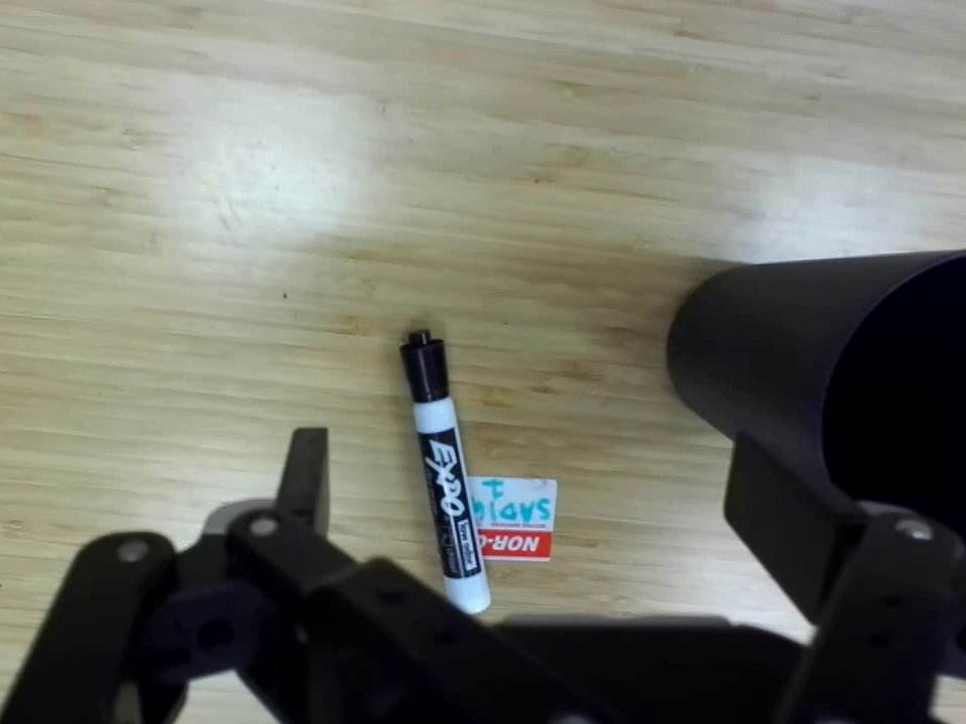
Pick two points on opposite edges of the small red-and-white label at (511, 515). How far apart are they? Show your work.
Actual size ≈ 3.8 cm
Opposite edges: (510, 561), (512, 477)
Size in pixels = √((512 - 510)² + (561 - 477)²) = 84 px
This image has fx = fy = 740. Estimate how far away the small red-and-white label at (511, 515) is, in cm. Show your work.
Depth = focal length × actual size / size in pixels = 740 × 3.8 / 84 = 33.5 cm
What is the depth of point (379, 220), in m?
0.294
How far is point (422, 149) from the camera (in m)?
0.291
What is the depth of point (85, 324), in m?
0.296
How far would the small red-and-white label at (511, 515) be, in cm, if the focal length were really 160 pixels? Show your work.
Depth = focal length × actual size / size in pixels = 160 × 3.8 / 84 = 7.2 cm
